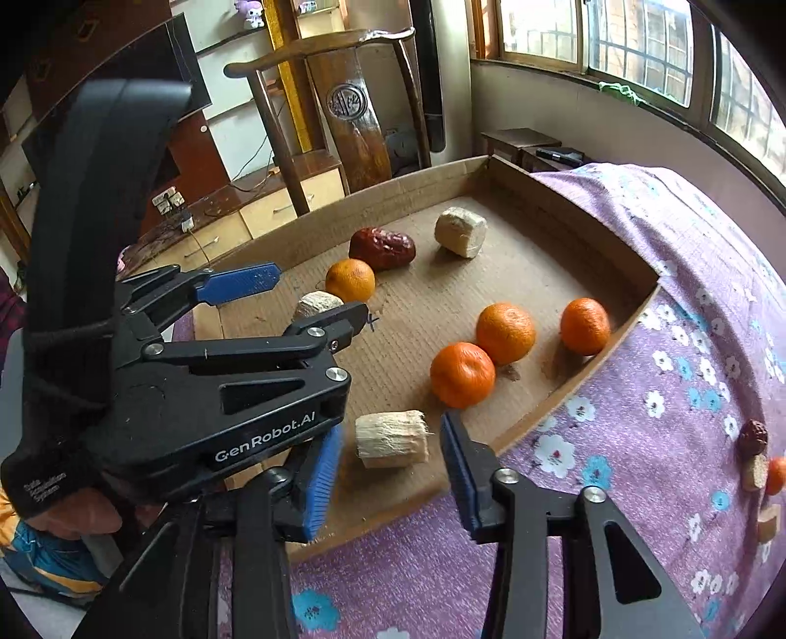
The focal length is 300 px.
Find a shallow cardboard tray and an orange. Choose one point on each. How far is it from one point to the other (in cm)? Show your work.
Shallow cardboard tray: pixel (547, 253), depth ≈ 21.9 cm
Orange: pixel (462, 369), depth ≈ 14.5 cm
Difference in the image plane ≈ 12.8 cm
Depth difference = 21.9 − 14.5 = 7.4 cm
Total distance = √(difference in the image plane² + depth difference²) = √(12.8² + 7.4²) = 14.8 cm
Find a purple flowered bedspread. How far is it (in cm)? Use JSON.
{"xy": [405, 589], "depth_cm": 11.2}
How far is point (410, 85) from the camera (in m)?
0.551
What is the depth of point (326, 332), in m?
0.116
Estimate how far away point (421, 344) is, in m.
0.185
